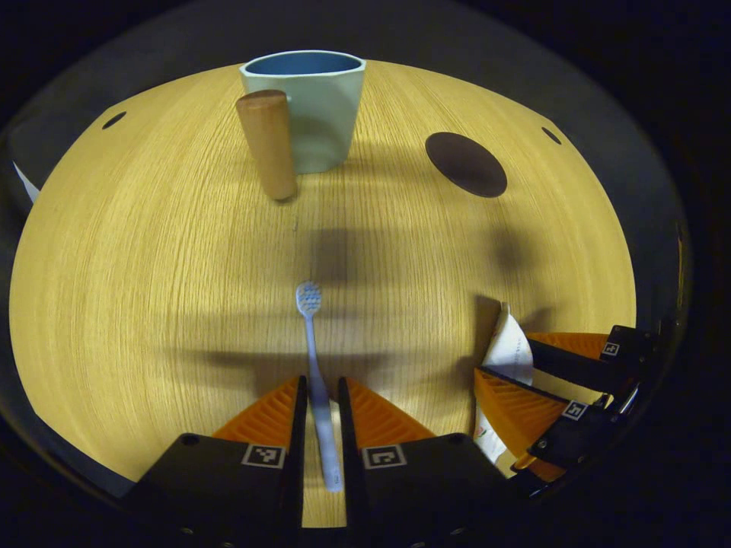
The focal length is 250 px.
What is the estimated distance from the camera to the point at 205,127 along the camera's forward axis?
7.60 inches

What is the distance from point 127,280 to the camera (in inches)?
5.39

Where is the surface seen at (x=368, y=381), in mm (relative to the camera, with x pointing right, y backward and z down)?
(5, -162, 88)

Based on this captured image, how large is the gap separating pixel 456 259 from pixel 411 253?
0.141ft

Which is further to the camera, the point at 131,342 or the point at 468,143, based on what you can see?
the point at 468,143

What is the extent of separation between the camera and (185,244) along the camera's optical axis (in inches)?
6.25

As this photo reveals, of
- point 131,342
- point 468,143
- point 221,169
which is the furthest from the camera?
point 468,143

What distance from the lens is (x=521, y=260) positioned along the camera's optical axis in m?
0.219

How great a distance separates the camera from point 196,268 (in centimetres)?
15.6

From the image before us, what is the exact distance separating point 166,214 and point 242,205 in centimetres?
8.0

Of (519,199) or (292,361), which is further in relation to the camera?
(519,199)

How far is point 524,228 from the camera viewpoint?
0.233m

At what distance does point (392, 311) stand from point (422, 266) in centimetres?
4.8

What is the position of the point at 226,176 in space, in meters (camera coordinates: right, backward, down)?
(-0.124, -0.183, -0.106)

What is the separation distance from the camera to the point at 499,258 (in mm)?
211

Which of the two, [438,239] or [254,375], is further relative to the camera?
[438,239]

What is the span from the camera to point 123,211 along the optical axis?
15.1cm

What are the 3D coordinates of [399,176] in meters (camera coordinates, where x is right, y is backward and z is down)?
(0.035, -0.214, -0.104)

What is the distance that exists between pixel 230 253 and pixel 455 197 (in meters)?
0.214

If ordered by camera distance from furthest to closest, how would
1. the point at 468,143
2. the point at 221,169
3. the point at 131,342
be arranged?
the point at 468,143 → the point at 221,169 → the point at 131,342

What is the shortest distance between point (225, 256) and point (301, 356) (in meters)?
0.104

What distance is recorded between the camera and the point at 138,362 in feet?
0.406

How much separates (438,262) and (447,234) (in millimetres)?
32
